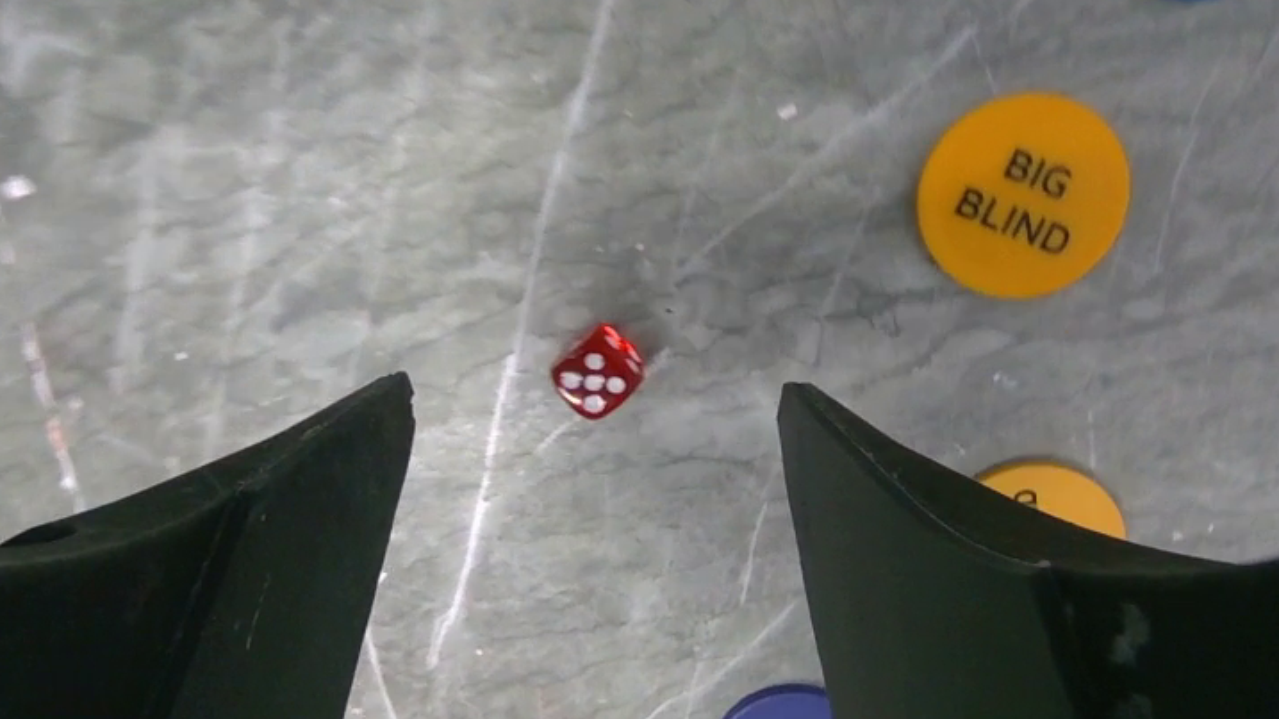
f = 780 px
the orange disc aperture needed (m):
0.049
